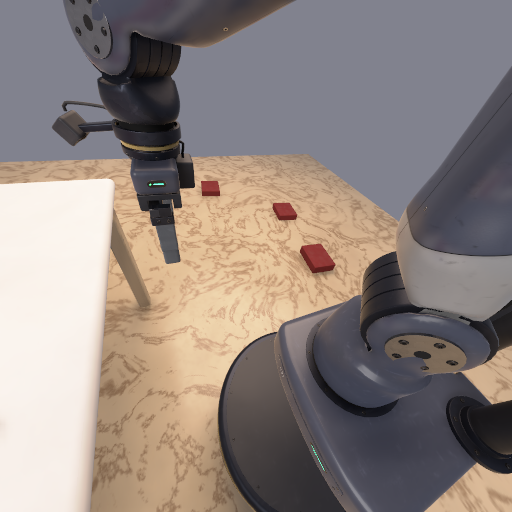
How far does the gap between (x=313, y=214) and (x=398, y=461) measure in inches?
80.58

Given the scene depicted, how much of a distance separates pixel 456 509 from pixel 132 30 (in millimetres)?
1571

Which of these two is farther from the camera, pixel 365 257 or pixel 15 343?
pixel 365 257

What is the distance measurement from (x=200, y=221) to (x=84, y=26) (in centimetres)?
174.0

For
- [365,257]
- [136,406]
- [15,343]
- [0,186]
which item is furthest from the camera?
[365,257]

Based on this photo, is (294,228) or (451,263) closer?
(451,263)

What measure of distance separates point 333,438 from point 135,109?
456mm

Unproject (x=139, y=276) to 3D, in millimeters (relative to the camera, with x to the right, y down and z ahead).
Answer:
(-587, 103, 1070)

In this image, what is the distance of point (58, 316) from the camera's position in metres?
0.407

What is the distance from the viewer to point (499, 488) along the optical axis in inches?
34.30

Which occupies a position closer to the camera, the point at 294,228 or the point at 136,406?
the point at 136,406

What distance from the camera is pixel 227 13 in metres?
0.141

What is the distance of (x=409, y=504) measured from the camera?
0.847 feet

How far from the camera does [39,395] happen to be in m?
0.322

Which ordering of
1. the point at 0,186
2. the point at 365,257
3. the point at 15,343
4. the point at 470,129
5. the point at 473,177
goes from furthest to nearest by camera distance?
the point at 365,257 > the point at 0,186 > the point at 15,343 > the point at 470,129 > the point at 473,177

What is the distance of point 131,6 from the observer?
14.5 cm

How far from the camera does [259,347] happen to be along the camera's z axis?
90.0cm

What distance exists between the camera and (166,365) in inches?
40.88

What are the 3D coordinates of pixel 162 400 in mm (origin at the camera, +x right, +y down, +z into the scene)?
(-414, 639, 940)

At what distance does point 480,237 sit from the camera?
0.139m

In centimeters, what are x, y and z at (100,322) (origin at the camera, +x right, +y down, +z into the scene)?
(-30.7, 13.1, 41.9)

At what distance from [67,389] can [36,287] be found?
0.804ft

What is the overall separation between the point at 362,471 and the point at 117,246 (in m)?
1.006
